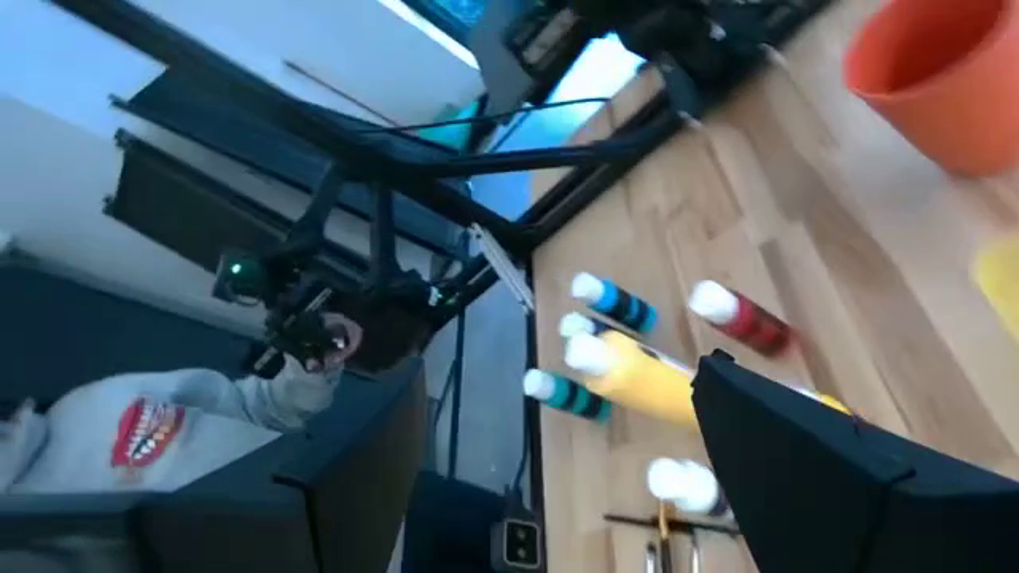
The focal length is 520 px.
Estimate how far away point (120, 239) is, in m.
2.79
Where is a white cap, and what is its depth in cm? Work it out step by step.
Position in the image: (712, 303)
Edge pixels: (693, 289), (735, 317)
Size in the image = sqrt((735 - 693)^2 + (317 - 289)^2) = 50 px
Physical size ≈ 3.7 cm
Distance from the camera = focal length * physical size / size in the image = 520 * 3.7 / 50 = 38.5 cm
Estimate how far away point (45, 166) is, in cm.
249.5
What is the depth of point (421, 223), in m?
3.27
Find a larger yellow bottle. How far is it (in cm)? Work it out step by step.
Position in the image: (631, 374)
Edge pixels: (620, 404), (649, 349)
Size in the image = sqrt((649 - 620)^2 + (404 - 349)^2) = 62 px
Physical size ≈ 4.7 cm
Distance from the camera = focal length * physical size / size in the image = 520 * 4.7 / 62 = 39.4 cm
